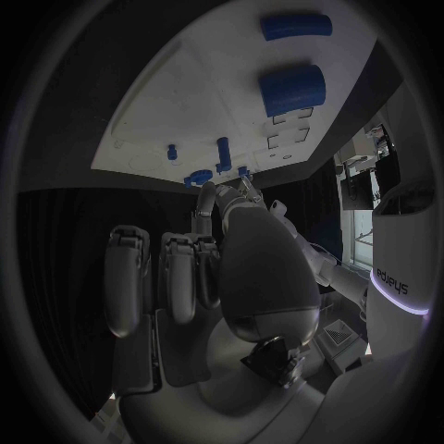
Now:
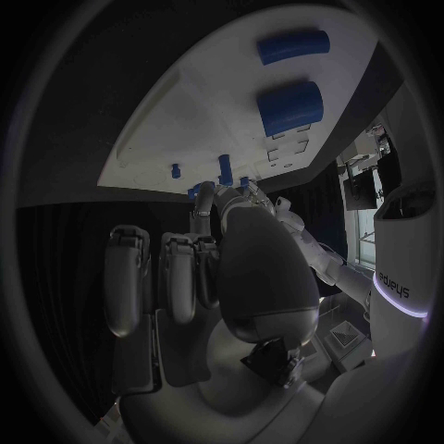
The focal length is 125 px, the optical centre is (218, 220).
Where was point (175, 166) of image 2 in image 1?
[171, 146]
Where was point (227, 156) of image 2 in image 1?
[226, 140]
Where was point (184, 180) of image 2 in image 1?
[181, 167]
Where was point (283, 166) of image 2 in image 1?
[282, 158]
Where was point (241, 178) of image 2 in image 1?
[239, 168]
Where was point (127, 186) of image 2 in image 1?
[121, 170]
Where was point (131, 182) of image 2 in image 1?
[126, 166]
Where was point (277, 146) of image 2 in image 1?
[278, 132]
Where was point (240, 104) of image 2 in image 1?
[242, 84]
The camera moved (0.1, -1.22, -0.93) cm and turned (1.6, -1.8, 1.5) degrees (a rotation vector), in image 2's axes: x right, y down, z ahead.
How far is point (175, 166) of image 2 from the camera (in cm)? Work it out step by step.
In image 1: (171, 146)
Lens distortion: too large to triangulate
Estimated depth: about 16.5 cm
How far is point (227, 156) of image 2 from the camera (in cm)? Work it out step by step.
In image 1: (226, 140)
Lens distortion: too large to triangulate
Estimated depth: about 17.4 cm
